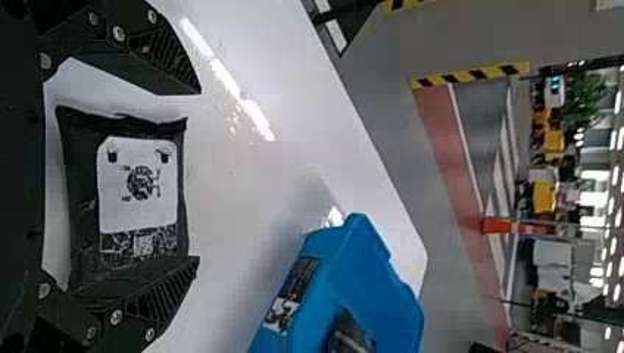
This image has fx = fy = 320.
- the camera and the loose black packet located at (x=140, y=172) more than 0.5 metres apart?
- no
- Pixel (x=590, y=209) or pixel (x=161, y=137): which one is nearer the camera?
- pixel (x=161, y=137)
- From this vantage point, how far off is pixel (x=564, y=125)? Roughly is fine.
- around 7.9 metres
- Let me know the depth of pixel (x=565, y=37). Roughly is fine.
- around 1.8 metres
